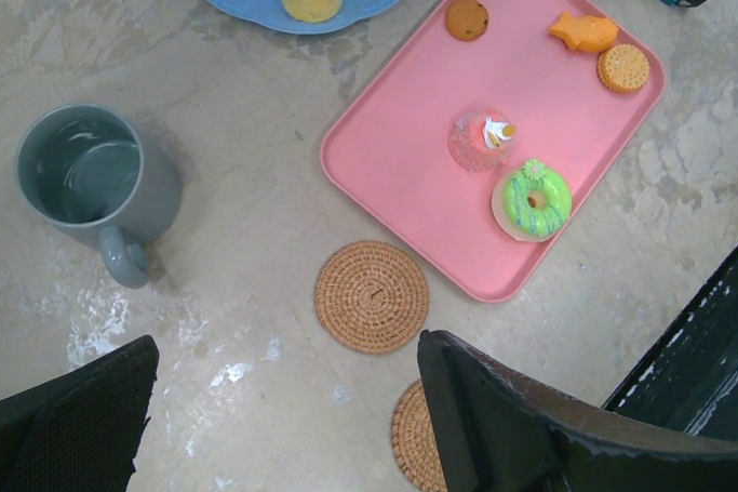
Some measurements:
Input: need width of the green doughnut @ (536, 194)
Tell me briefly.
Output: Close to 6.1 centimetres.
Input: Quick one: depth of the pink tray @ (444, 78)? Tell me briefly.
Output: 43.9 centimetres, roughly.
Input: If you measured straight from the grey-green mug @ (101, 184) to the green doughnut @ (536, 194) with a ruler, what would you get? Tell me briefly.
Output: It comes to 37.6 centimetres.
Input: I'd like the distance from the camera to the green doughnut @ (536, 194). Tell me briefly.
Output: The green doughnut @ (536, 194) sits about 40.4 centimetres away.
